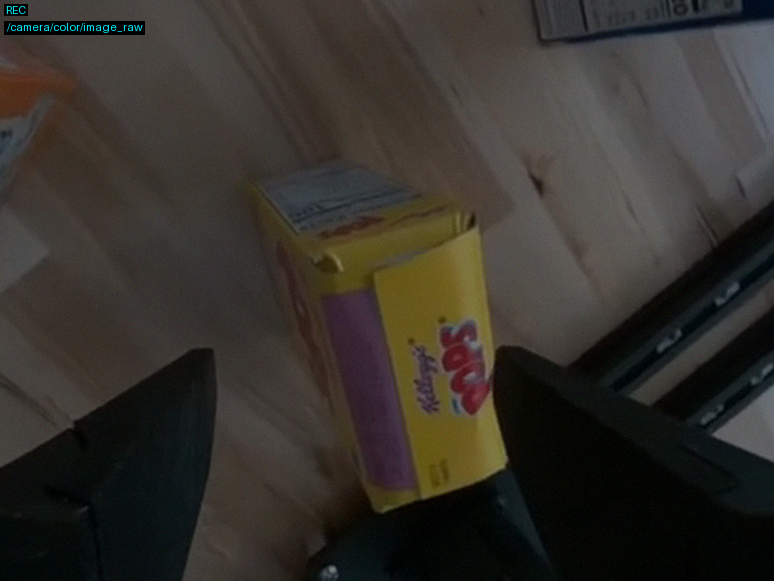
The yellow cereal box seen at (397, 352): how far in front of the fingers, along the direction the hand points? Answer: 0.030 metres
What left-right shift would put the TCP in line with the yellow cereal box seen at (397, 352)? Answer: right: 0.011 metres
